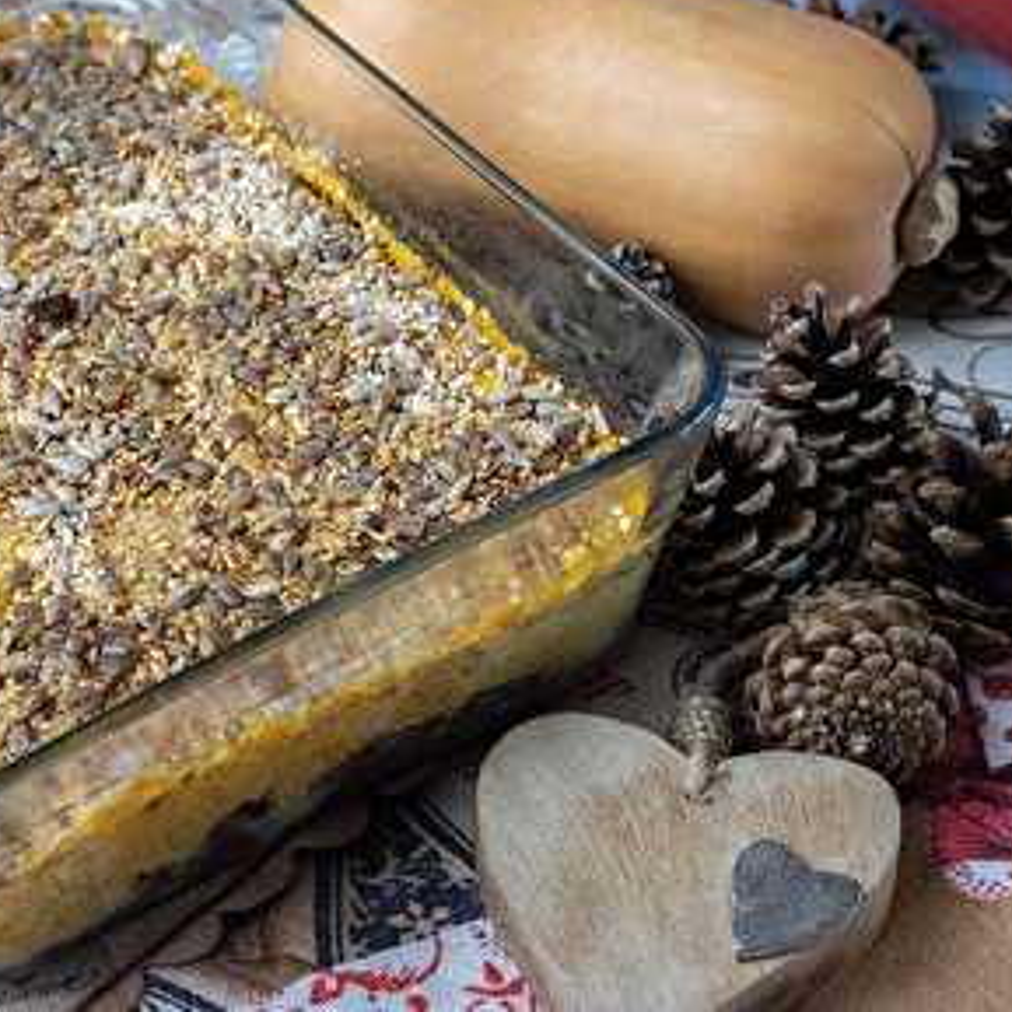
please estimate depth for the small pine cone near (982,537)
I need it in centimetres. 93.0 cm
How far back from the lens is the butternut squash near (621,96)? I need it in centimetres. 101.6 cm
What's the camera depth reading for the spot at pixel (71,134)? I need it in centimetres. 101.5 cm
